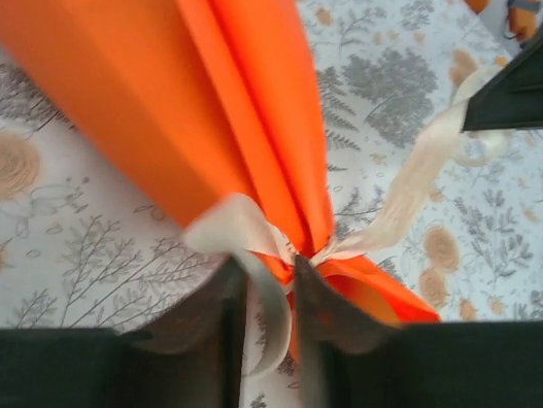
Tell me the distance from the viewpoint to the spot at (313, 238).
A. 9 cm
B. 14 cm
C. 22 cm
Answer:
C
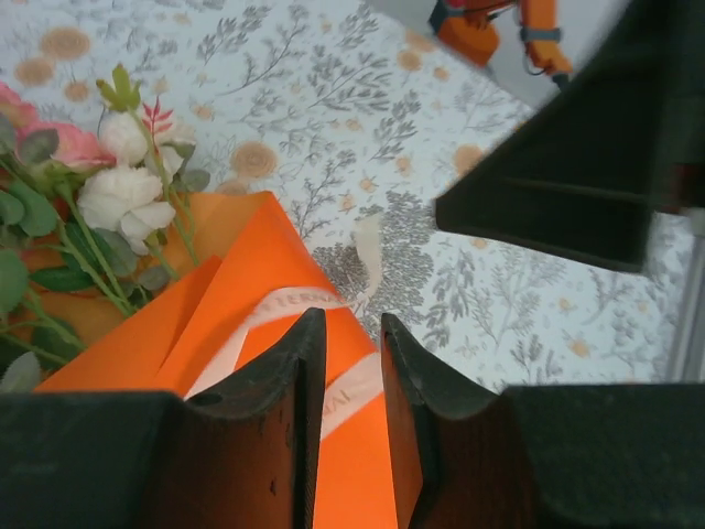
Tell me the distance from the viewpoint to the spot at (192, 125).
A. 39 cm
B. 20 cm
C. 11 cm
Answer:
A
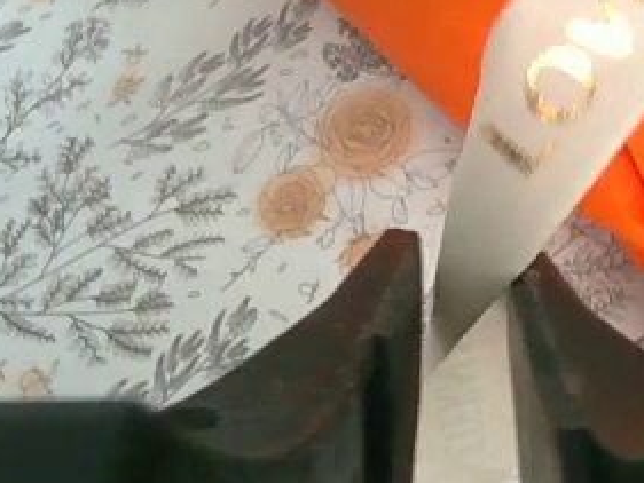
Tell me the distance from the viewpoint to the spot at (640, 463).
A. 19 cm
B. 2 cm
C. 4 cm
D. 9 cm
Answer:
C
